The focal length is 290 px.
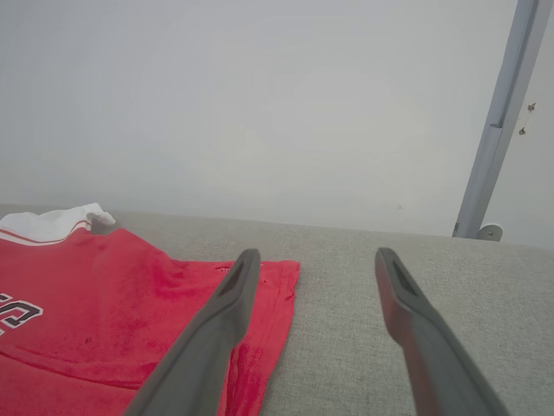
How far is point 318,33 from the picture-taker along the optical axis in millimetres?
407

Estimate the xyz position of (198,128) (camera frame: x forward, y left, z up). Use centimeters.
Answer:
(53.4, 14.0, 14.4)

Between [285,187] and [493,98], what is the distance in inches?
14.66

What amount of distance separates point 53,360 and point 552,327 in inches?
15.85

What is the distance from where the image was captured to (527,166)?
1.456 ft

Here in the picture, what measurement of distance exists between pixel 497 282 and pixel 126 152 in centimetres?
64.4

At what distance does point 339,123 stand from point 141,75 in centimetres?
34.6

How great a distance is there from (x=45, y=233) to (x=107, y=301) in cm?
18.8

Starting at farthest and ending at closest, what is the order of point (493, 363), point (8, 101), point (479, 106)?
point (8, 101) > point (479, 106) > point (493, 363)

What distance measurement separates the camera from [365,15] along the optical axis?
381 mm

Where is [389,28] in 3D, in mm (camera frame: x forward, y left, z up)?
(381, -159, 254)

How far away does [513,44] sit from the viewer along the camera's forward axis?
1.163 feet

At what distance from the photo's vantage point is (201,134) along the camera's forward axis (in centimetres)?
53.7

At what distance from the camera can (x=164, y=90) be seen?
0.512 metres

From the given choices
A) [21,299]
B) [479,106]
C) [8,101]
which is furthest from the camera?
[8,101]

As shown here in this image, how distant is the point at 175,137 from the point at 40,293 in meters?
0.339

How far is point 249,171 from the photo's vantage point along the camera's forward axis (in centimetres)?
55.0

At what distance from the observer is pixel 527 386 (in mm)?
178

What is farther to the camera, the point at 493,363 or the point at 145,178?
the point at 145,178

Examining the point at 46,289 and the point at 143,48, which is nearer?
the point at 46,289

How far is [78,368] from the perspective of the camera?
21.6 cm

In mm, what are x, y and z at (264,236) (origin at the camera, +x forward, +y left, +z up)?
(361, 14, -35)

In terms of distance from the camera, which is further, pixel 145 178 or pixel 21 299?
pixel 145 178
